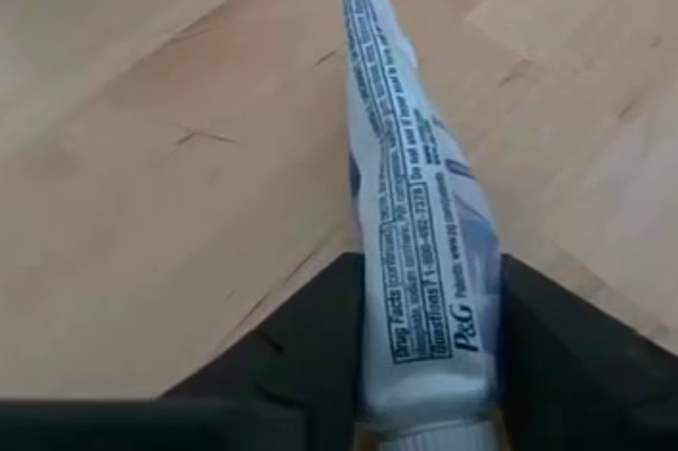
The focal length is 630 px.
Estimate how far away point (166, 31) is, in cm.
13.5
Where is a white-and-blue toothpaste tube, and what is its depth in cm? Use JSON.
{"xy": [411, 187], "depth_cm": 9.5}
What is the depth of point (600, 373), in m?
0.07
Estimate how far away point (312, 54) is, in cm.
13.1
